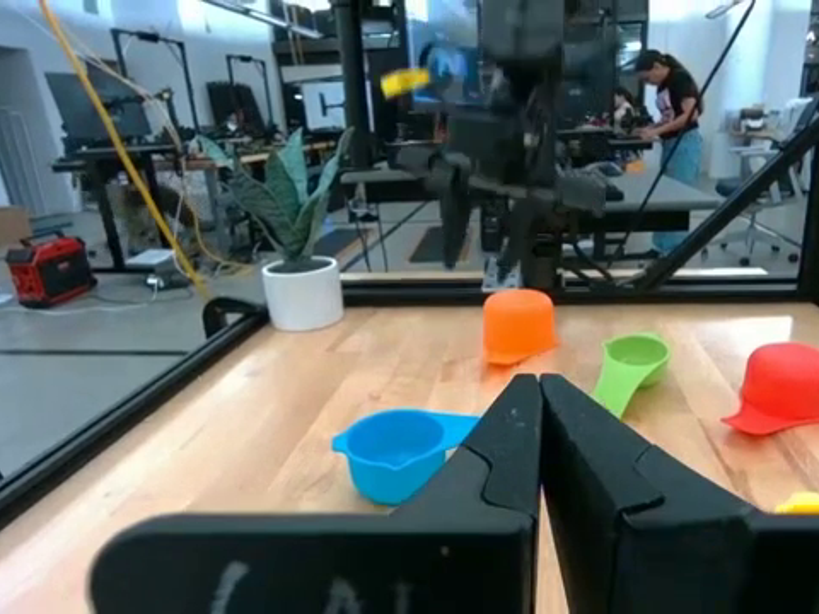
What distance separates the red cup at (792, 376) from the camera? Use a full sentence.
The red cup at (792, 376) appears at a camera distance of 45.5 centimetres.
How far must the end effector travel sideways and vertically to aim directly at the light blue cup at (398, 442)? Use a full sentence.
The horizontal and vertical correction to target the light blue cup at (398, 442) is 7.7 centimetres left and 17.7 centimetres down.
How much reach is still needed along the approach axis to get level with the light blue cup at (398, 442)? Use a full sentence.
The forward distance from the fingertips along the approach axis to the light blue cup at (398, 442) is 25.8 centimetres.
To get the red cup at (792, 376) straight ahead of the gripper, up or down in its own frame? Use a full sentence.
For pointing at the red cup at (792, 376), the required vertical shift in the gripper frame is down.
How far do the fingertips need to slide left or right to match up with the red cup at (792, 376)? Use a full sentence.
The side offset from the fingertips to the red cup at (792, 376) works out to 24.1 centimetres right.
